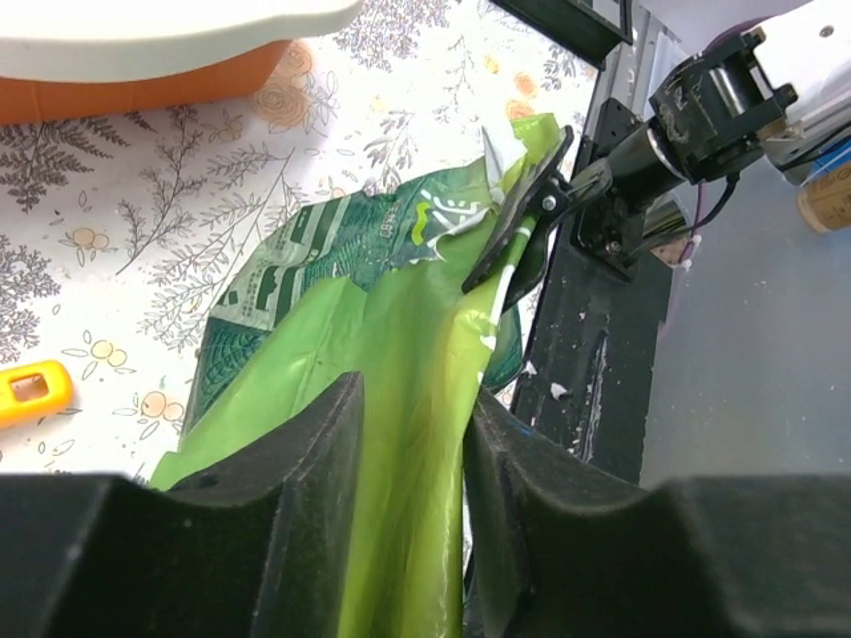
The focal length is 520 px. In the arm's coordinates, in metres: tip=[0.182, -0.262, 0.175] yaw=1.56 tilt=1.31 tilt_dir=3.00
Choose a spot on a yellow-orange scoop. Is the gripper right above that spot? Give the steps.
Yellow-orange scoop: at (36, 391)
Going straight down, the gripper lands at: (410, 386)
Gap right in the image ≈ -0.113 m
Gap up in the image ≈ 0.016 m
Image right, in the arm's axes = (cos(yaw), sin(yaw)) = (cos(1.56), sin(1.56)) = (0.011, 1.000)
Image up, in the arm's axes = (-sin(yaw), cos(yaw)) = (-1.000, 0.011)
Move = gap right * image right + gap up * image up = -0.113 * (0.011, 1.000) + 0.016 * (-1.000, 0.011) = (-0.017, -0.113) m
New position = tip + move = (0.182, -0.262) + (-0.017, -0.113) = (0.165, -0.375) m
Distance to move = sqrt((-0.017)^2 + (-0.113)^2) = 0.114 m
Lined up (within 0.02 m)? 0.114 >= 0.02, so no
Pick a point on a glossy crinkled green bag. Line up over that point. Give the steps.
Glossy crinkled green bag: at (403, 326)
Going straight down, the gripper lands at: (410, 386)
Gap right in the image ≈ 0.005 m
Gap up in the image ≈ 0.025 m
Image right, in the arm's axes = (cos(yaw), sin(yaw)) = (cos(1.56), sin(1.56)) = (0.011, 1.000)
Image up, in the arm's axes = (-sin(yaw), cos(yaw)) = (-1.000, 0.011)
Move = gap right * image right + gap up * image up = 0.005 * (0.011, 1.000) + 0.025 * (-1.000, 0.011) = (-0.025, 0.005) m
New position = tip + move = (0.182, -0.262) + (-0.025, 0.005) = (0.157, -0.257) m
Distance to move = sqrt((-0.025)^2 + 0.005^2) = 0.025 m
Lined up before the move (within 0.02 m)? 0.025 >= 0.02, so no
